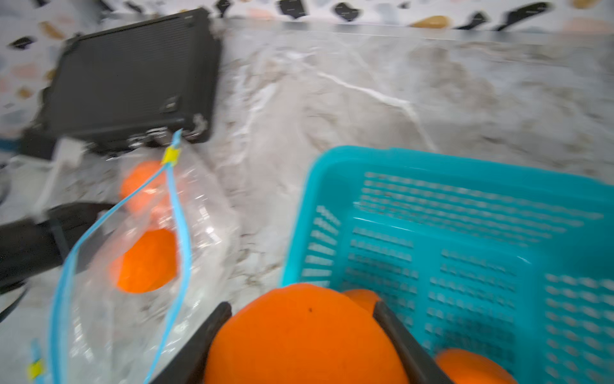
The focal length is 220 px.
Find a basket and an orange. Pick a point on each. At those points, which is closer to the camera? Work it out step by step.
Basket: at (480, 244), depth ≈ 23.6 cm
Orange: at (145, 267), depth ≈ 26.3 cm
Depths: 23.6 < 26.3
Answer: basket
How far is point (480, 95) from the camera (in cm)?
28.9
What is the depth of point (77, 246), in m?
0.22
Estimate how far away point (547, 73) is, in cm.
28.0
